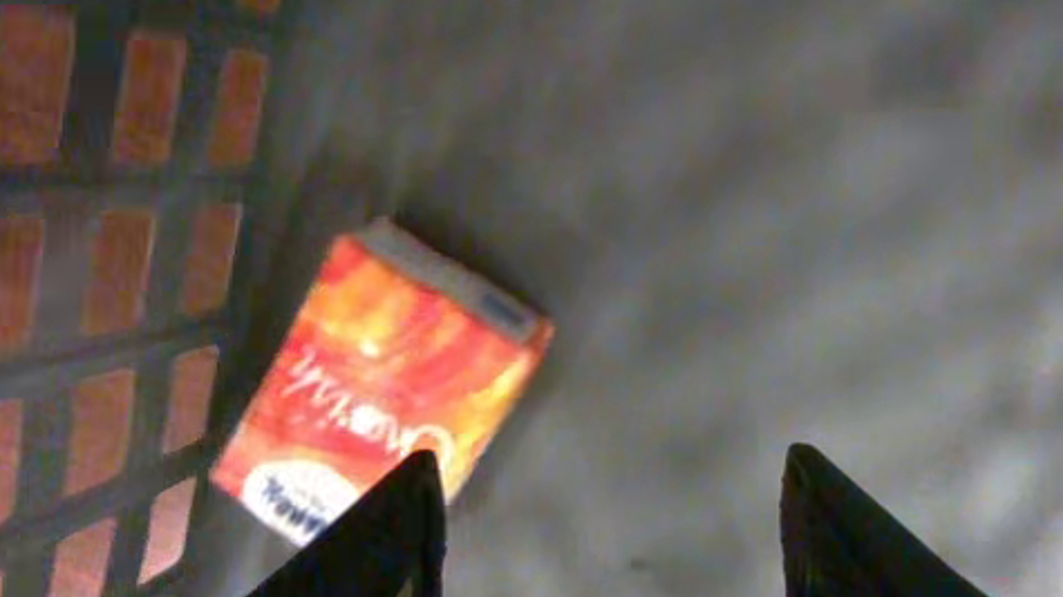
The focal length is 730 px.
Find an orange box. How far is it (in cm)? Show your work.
Location: (381, 394)
Endpoints: (293, 542), (458, 266)
Apparent size = √((458 - 293)² + (542 - 266)²) = 322 px
Real size ≈ 7.6 cm
Depth = focal length · real size / apparent size = 730 · 7.6 / 322 = 17.2 cm
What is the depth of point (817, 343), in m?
0.17
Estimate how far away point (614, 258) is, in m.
0.17
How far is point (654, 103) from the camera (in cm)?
16.8
